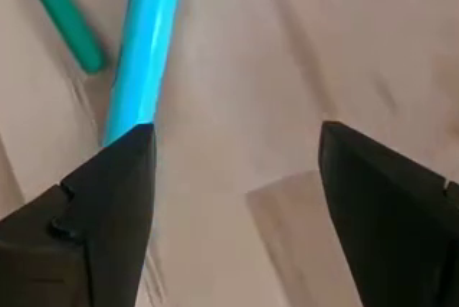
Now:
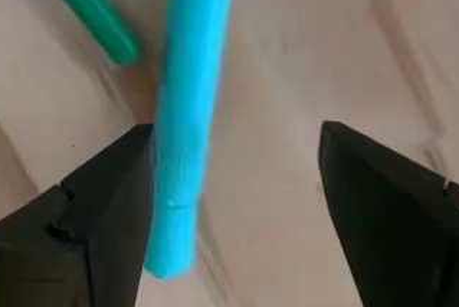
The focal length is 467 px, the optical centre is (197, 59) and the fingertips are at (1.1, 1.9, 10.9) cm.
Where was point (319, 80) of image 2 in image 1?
[246, 101]
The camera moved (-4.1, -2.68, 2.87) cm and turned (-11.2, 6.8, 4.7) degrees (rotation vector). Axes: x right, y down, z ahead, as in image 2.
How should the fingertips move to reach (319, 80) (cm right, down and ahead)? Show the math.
Match in image 1: (246, 101)
Lens distortion: small
Corrected for the turn = (246, 101) rotated by (11.2, -6.8, -4.7) degrees = (190, 8)
Disparity in x = 190 - 319 = -129 px
Pixels from centre = 190 - 197 = -7 px
Depth = (focal length * move right - pixels from centre * move ahead) / disparity = (467 * (-4.1) - (-7) * 2.87) / (-129) = (-1914.7 - (-20.09)) / (-129) = -1894.61 / (-129) = 14.7 cm
Right of the camera = (x - centre x) * depth / focal length = (319 - 197) * 14.7 / 467 = 3.8 cm
Down from the camera = (y - centre y) * depth / focal length = (80 - 59) * 14.7 / 467 = 0.7 cm
From the fingertips = (right, down, depth) - fingertips = (3.8, 0.7, 14.7) - (1.1, 1.9, 10.9) = (2.7, -1.2, 3.8) cm
Would closing now pinch that exact spot? no
